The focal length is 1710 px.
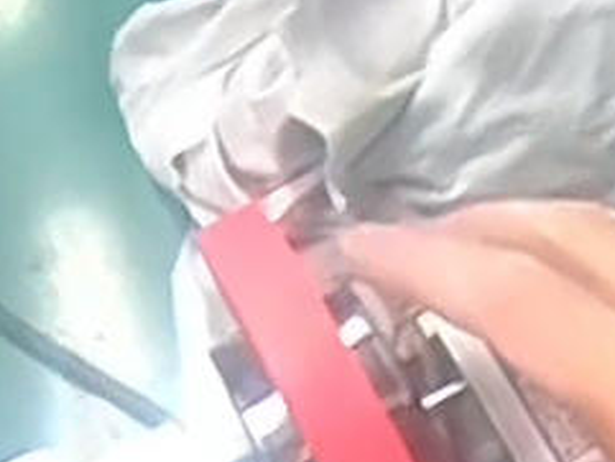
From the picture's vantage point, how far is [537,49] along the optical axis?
0.492 meters

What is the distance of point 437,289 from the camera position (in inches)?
12.22

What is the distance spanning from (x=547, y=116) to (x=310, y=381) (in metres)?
0.189

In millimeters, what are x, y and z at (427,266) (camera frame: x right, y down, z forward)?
(22, 7, 313)

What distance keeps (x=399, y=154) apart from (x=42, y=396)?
0.449 feet

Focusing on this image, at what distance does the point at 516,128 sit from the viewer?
0.503m

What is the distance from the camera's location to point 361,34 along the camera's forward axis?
500 millimetres

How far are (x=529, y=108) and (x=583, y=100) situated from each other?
0.016m

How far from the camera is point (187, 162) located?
1.672 ft

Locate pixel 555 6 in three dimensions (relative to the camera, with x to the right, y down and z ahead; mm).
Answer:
(72, -65, 493)

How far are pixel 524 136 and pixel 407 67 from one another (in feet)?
0.132

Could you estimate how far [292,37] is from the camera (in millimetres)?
485

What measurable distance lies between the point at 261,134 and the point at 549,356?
0.217 metres

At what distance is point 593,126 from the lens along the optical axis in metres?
0.505

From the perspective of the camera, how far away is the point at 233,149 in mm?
507

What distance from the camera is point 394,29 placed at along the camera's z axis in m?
0.507

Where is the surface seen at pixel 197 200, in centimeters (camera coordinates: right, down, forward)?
(-3.2, -0.9, 51.2)
